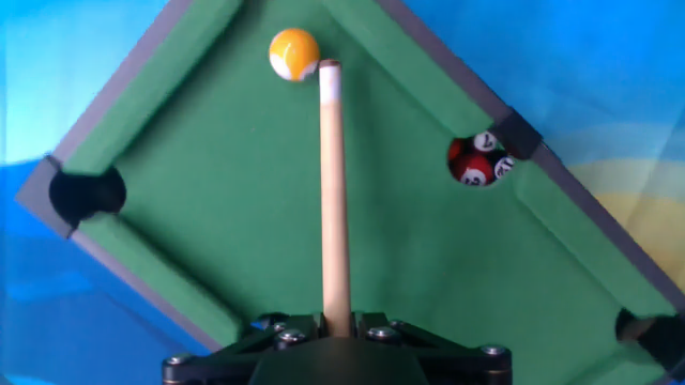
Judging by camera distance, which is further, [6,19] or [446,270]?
[6,19]

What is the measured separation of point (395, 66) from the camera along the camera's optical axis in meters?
0.238

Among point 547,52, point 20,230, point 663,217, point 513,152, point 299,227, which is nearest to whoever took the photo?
point 513,152

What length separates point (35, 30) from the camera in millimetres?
336

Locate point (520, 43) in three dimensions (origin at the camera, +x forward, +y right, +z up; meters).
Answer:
(0.302, 0.109, 0.090)

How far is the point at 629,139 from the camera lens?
0.311 m

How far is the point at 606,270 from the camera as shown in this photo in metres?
0.259

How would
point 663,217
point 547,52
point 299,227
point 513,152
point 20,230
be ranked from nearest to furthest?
1. point 513,152
2. point 299,227
3. point 547,52
4. point 663,217
5. point 20,230

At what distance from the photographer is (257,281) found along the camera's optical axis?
0.287 m

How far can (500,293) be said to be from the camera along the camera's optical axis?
276mm

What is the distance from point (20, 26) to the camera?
0.337 meters

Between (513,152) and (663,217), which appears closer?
(513,152)

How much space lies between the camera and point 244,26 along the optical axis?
0.242m

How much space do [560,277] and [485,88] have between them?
11.5cm

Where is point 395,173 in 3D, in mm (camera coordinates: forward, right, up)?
(262, 27, 8)

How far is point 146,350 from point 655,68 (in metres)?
0.426

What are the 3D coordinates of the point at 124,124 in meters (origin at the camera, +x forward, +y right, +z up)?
(0.257, -0.117, 0.034)

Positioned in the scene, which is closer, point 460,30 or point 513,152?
point 513,152

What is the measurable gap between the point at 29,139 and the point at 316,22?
10.10 inches

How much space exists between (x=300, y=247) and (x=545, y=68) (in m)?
0.189

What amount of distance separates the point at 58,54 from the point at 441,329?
1.042 ft

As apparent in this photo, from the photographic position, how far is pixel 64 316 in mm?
404

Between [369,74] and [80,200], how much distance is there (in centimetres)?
17.8
